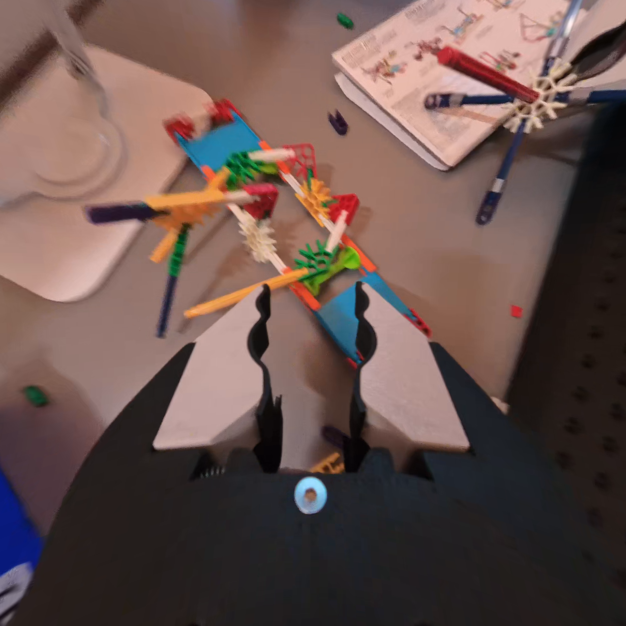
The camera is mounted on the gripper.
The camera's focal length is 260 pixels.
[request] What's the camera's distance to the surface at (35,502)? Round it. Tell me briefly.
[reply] The distance between the lens and the surface at (35,502) is 17 cm.
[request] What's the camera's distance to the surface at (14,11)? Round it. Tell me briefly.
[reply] The distance between the lens and the surface at (14,11) is 27 cm.
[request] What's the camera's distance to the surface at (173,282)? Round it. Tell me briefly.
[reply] The distance between the lens and the surface at (173,282) is 17 cm.
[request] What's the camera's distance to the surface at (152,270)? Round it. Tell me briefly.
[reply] The distance between the lens and the surface at (152,270) is 21 cm.
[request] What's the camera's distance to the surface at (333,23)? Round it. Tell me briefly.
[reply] The distance between the lens and the surface at (333,23) is 27 cm.
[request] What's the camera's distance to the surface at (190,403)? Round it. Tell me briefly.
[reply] The distance between the lens and the surface at (190,403) is 7 cm.
